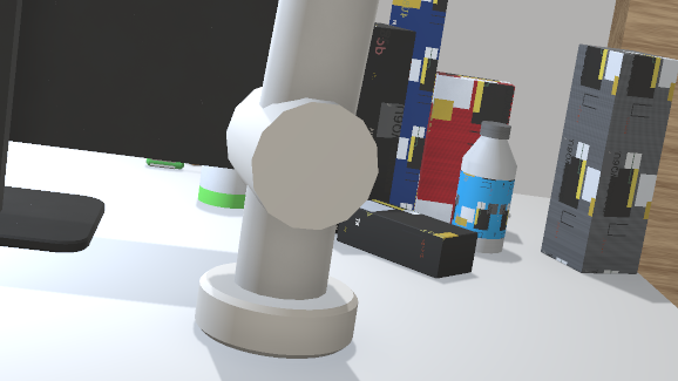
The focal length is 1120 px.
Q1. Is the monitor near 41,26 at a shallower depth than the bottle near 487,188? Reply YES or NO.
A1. YES

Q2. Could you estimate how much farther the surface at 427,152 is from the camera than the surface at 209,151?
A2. 22 cm

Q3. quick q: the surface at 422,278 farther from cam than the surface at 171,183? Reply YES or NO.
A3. NO

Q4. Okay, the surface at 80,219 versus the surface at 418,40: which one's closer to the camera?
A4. the surface at 80,219

